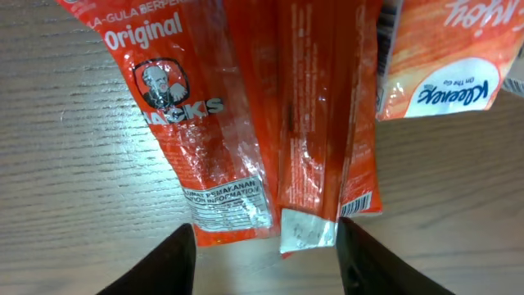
1. aligned with the red snack packet @ [166, 38] within 1.6 inches? Write 1 for yes and 0 for no.
0
2. aligned with the orange packet @ [450, 40] within 2 inches? Write 1 for yes and 0 for no.
0
3. How much reach is still needed along the approach axis to get level with the red snack packet @ [166, 38], in inches?
0.7 inches more.
4. How far off is the orange packet @ [450, 40] from whoever took this picture, in inches?
Maybe 3.7 inches.
